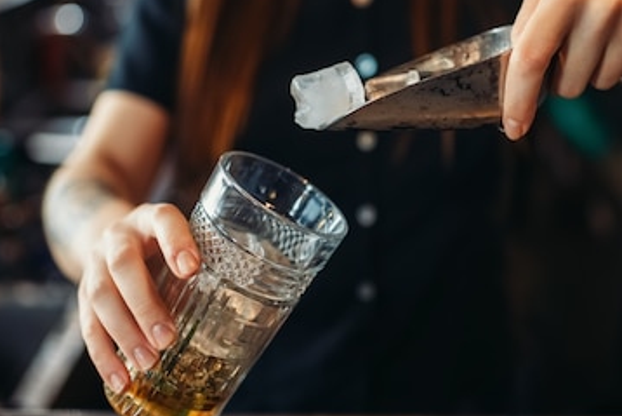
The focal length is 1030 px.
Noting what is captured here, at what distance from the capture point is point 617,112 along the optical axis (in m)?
4.05

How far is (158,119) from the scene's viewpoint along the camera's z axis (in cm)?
143

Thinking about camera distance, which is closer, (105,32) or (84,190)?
(84,190)

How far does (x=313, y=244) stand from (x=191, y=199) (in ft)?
2.41

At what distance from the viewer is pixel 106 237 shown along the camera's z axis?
2.74 ft

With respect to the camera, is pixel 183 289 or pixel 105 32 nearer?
pixel 183 289

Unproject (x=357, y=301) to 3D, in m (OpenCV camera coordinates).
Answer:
(0.07, 0.13, 1.45)

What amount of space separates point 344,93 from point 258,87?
694 millimetres

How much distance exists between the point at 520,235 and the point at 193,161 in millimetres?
3261

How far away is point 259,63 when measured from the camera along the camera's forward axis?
142 cm

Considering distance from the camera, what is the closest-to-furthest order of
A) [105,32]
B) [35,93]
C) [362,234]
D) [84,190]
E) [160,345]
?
1. [160,345]
2. [84,190]
3. [362,234]
4. [35,93]
5. [105,32]

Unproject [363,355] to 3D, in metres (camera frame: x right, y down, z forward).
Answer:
(0.08, 0.21, 1.47)

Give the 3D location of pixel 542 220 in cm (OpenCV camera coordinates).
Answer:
(105, 6, 460)

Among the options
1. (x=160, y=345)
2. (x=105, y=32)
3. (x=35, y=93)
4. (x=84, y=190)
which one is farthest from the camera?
(x=105, y=32)

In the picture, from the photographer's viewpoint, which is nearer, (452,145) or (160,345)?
(160,345)

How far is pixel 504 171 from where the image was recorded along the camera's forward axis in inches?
60.4

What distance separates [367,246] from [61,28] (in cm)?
310

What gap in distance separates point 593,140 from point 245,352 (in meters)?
3.46

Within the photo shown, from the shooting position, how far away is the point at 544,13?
76 centimetres

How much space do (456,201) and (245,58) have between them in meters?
0.36

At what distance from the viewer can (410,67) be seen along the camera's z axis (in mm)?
756

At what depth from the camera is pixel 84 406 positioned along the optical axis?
171 centimetres

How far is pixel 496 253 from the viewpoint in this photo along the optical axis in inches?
61.8
